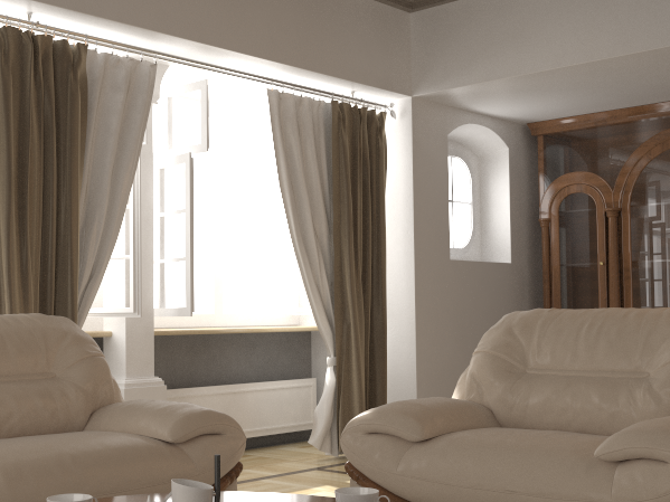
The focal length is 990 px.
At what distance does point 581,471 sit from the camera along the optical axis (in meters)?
3.00

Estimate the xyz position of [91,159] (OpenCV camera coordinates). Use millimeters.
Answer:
(-1203, -454, 4828)

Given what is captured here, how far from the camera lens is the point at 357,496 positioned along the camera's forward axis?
2.29 meters

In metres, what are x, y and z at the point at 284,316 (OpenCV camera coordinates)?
(-0.36, 0.47, 7.01)

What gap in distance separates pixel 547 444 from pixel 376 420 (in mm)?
613

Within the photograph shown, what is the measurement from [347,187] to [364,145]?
1.26ft

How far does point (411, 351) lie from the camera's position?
6492 mm

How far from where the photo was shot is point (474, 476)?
320cm

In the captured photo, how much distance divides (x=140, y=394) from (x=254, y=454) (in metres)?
1.18

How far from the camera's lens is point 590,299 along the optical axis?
7.28 meters

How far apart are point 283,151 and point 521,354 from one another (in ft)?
8.02

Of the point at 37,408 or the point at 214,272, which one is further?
the point at 214,272

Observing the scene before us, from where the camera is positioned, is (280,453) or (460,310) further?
(460,310)

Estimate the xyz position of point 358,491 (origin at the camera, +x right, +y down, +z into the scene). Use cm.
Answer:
(6, 58, 239)

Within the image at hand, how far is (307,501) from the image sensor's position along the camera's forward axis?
260cm

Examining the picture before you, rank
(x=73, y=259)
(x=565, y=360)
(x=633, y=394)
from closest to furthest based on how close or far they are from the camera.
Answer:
1. (x=633, y=394)
2. (x=565, y=360)
3. (x=73, y=259)

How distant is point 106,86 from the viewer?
4.90m

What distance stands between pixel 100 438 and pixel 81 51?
2.17m

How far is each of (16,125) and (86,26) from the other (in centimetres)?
69

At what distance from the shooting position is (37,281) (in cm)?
447

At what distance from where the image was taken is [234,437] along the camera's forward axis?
3523mm

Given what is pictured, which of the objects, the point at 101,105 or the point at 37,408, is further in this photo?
the point at 101,105

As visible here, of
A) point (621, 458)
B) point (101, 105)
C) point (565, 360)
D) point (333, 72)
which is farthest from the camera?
point (333, 72)
